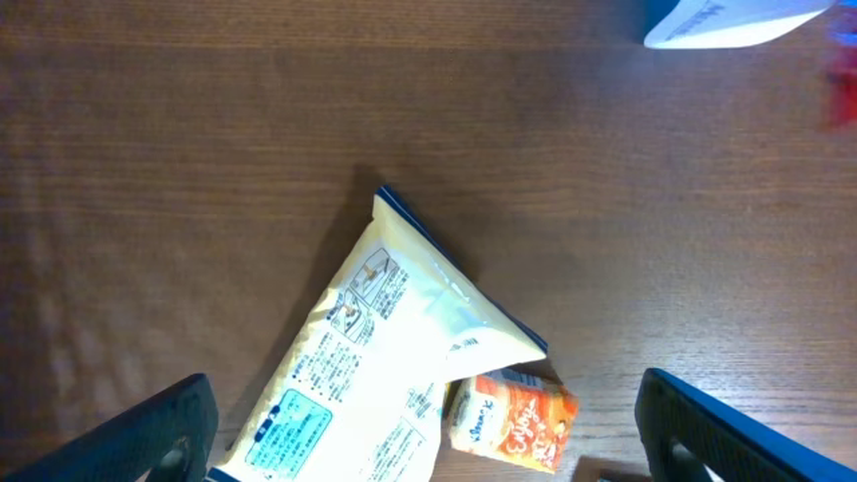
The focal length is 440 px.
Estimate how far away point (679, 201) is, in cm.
29.4
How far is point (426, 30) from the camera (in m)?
0.267
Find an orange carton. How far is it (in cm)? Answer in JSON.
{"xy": [513, 410], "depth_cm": 27.7}
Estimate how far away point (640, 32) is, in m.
0.276
